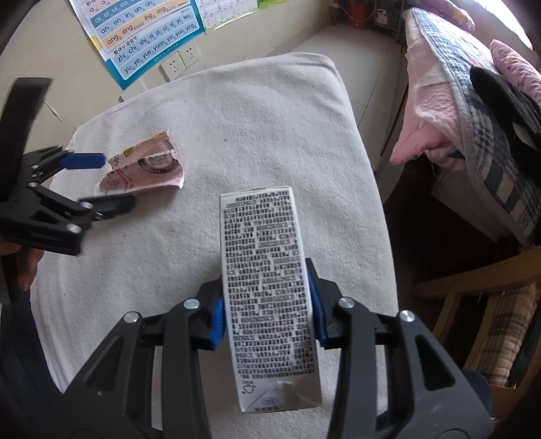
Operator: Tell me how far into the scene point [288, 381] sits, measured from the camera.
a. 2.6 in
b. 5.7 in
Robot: a.
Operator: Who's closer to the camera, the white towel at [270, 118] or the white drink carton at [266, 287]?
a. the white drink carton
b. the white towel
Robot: a.
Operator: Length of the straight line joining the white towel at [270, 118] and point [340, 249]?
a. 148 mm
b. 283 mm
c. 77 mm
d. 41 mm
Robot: a.
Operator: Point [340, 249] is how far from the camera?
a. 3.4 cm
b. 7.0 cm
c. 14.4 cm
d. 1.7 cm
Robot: c.
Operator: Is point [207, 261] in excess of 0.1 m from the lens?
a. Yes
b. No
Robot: a.
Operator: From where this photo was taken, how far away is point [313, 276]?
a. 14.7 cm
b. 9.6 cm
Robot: b.
